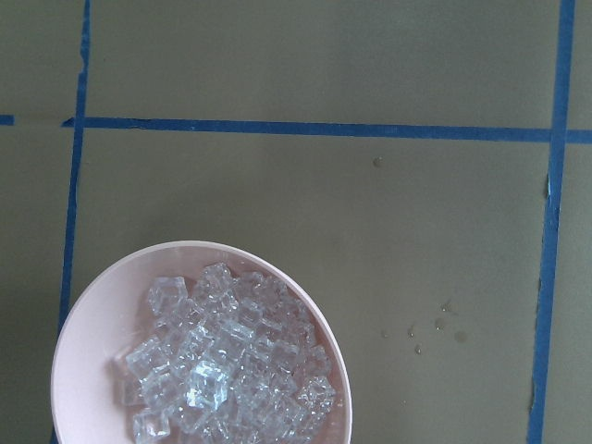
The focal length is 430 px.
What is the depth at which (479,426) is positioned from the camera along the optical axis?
326mm

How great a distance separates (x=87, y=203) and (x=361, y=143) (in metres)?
0.254

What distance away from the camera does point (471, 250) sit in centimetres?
32.9

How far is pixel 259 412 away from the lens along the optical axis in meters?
0.309

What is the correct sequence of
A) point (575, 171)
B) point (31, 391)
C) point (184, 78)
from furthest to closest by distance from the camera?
point (31, 391) > point (184, 78) > point (575, 171)

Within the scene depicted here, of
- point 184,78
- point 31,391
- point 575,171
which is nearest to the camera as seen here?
point 575,171

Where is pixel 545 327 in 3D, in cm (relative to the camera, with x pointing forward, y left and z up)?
(31.8, -18.5, -8.0)

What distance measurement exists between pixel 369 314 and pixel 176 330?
0.498 feet

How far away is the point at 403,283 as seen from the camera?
338mm

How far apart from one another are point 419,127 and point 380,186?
0.055 meters

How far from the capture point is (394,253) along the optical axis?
34.0 cm

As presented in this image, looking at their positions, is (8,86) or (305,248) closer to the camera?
(305,248)

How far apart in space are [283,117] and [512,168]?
0.604 feet

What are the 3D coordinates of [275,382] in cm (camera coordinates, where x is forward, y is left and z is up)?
(31.1, 1.6, -11.8)

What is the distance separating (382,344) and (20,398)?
1.131ft

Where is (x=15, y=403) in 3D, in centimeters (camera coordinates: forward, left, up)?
(40.6, 26.9, -17.5)

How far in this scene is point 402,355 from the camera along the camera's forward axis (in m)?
0.338

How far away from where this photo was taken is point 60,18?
401mm

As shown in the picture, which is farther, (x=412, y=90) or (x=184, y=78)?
(x=184, y=78)

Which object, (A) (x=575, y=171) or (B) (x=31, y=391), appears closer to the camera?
(A) (x=575, y=171)

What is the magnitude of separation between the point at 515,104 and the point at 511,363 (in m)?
0.196

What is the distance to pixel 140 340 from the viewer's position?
342 mm

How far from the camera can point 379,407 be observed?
341 mm
